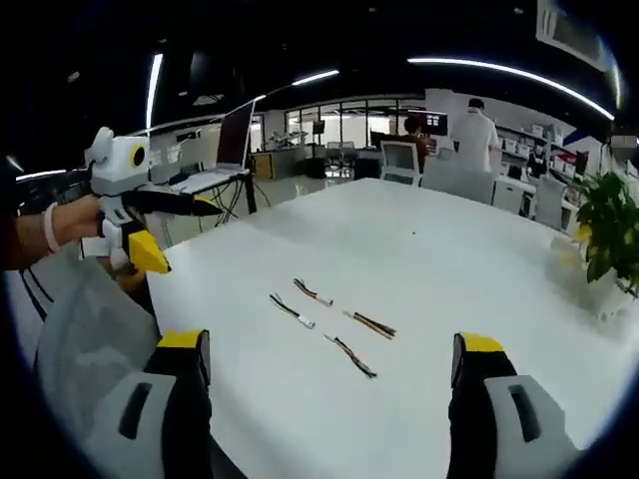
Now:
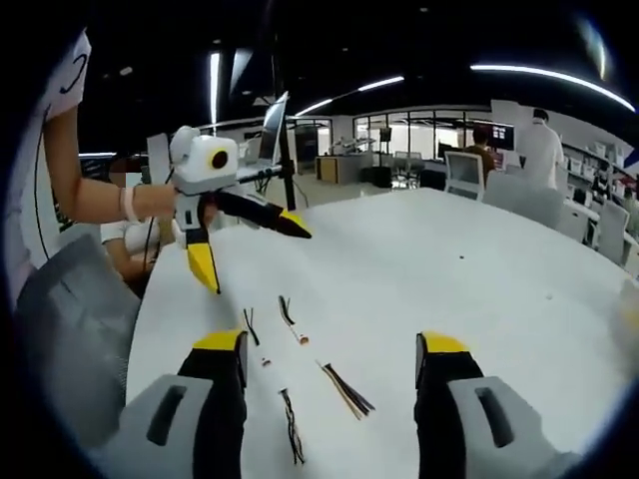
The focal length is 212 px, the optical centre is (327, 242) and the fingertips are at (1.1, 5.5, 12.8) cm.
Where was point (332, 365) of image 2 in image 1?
[358, 312]
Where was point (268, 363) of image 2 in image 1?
[314, 325]
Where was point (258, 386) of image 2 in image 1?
[315, 342]
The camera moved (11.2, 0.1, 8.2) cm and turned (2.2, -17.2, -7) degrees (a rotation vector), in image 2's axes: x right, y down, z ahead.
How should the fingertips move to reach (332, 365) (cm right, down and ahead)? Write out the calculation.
Same point in image 1: (358, 312)
Lens distortion: significant, but it mostly cancels in the depth
Corrected for the turn = (358, 312) rotated by (-2.2, 17.2, 7) degrees = (418, 336)
Parallax in x = 418 − 332 = 86 px
Pixels from centre = 418 − 327 = 91 px
Depth = (focal length × move right − pixels from centre × move ahead) ÷ parallax = (212 × 11.2 − 91 × 8.2) ÷ 86 = (2374.4 − 746.2) ÷ 86 = 1628.2 ÷ 86 = 18.9 cm
Right of the camera ≈ 0.5 cm
Down from the camera ≈ 12.5 cm
From the fingertips = (right, down, depth) − fingertips = (0.5, 12.5, 18.9) − (1.1, 5.5, 12.8) = (-0.6, 7.0, 6.1) cm
Between the fingers? no
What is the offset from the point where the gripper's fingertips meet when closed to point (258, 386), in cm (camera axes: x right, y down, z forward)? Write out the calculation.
Same point in image 1: (315, 342)
Lens distortion: too large to triangulate
Depth by eye ≈ 16.5 cm
Right of the camera ≈ -6.8 cm
Down from the camera ≈ 14.2 cm
From the fingertips = (right, down, depth) − fingertips = (-6.8, 14.2, 16.5) − (1.1, 5.5, 12.8) = (-7.9, 8.7, 3.7) cm
Between the fingers? no
